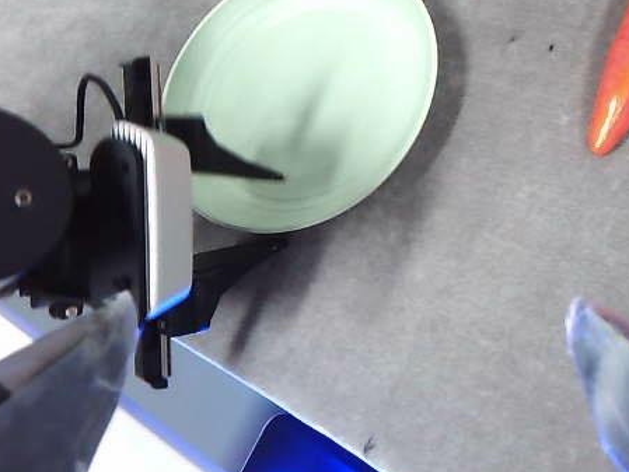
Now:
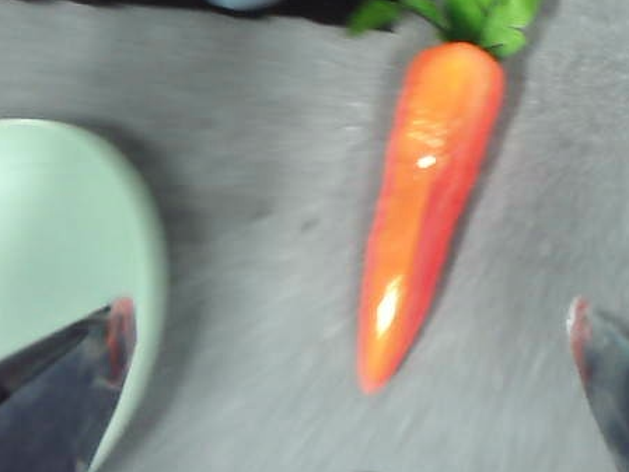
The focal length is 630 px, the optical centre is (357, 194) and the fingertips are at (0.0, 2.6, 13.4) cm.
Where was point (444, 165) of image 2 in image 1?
out of view
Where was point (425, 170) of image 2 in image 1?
out of view
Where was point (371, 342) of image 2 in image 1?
[602, 120]
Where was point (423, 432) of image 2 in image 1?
out of view
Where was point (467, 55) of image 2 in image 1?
out of view
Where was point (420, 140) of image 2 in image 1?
out of view
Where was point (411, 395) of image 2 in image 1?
[626, 163]
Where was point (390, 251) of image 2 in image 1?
[626, 55]
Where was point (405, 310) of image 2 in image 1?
out of view
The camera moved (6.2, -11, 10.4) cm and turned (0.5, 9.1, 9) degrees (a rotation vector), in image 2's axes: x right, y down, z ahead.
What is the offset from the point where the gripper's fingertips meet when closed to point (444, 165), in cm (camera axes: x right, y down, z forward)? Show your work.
In image 1: out of view, so can't triangulate
Depth by eye ≈ 24.3 cm
Right of the camera = (x − centre x) × depth / focal length = (444 − 357) × 24.3 / 630 = 3.4 cm
Down from the camera = (y − centre y) × depth / focal length = (165 − 194) × 24.3 / 630 = -1.1 cm
Offset = (right, down, depth) − fingertips = (3.4, -1.1, 24.3) − (0.0, 2.6, 13.4) = (3.4, -3.7, 10.9) cm
Between the fingers? no
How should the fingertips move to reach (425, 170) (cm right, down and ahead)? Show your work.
In image 1: out of view, so can't triangulate
Depth by eye ≈ 24.2 cm
Right of the camera = (x − centre x) × depth / focal length = (425 − 357) × 24.2 / 630 = 2.6 cm
Down from the camera = (y − centre y) × depth / focal length = (170 − 194) × 24.2 / 630 = -0.9 cm
Offset = (right, down, depth) − fingertips = (2.6, -0.9, 24.2) − (0.0, 2.6, 13.4) = (2.6, -3.5, 10.8) cm
Between the fingers? no
